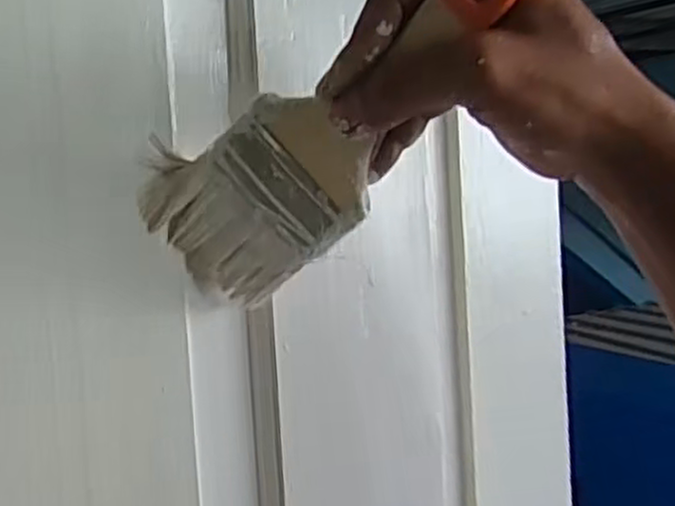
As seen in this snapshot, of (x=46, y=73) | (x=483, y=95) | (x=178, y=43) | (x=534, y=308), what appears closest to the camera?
(x=483, y=95)

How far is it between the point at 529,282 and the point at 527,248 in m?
0.026

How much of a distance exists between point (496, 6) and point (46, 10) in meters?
0.203

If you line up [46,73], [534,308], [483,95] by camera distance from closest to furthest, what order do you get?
[483,95], [46,73], [534,308]

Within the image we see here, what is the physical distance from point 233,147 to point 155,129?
0.160 feet

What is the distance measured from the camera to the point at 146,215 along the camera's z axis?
369 millimetres

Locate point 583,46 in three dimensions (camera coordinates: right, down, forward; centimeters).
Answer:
(8.8, -7.5, 28.5)

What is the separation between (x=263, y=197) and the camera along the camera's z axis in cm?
35.4

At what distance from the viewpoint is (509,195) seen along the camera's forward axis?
20.11 inches

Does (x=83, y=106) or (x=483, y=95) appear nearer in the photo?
(x=483, y=95)

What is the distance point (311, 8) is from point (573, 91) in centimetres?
17.5

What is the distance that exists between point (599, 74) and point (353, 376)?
219 millimetres

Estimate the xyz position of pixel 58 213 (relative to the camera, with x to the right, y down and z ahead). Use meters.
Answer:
(-0.134, -0.019, 0.349)

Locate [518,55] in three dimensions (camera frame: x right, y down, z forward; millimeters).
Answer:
(64, -70, 275)

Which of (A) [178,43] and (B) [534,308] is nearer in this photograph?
(A) [178,43]

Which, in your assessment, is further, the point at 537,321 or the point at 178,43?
the point at 537,321

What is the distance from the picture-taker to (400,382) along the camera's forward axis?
0.446 m

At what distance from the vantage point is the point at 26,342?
1.129 ft

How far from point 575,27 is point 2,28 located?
245 millimetres

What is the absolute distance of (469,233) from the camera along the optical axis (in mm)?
506

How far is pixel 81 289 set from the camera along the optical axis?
1.171 ft

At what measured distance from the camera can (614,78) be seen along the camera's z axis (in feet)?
0.949

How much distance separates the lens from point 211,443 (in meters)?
0.398
